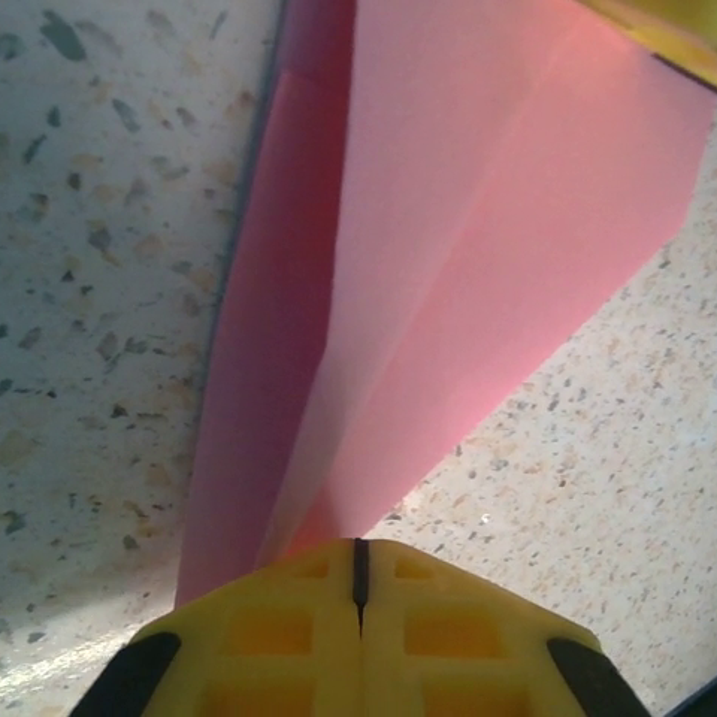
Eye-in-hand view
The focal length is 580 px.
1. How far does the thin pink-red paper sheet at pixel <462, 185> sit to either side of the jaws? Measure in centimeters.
Best guess: 1.6cm right.
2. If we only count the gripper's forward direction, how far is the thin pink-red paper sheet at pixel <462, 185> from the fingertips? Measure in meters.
0.034m in the pointing direction.
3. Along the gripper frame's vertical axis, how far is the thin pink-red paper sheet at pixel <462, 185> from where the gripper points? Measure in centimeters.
Move the gripper 5.4cm up.
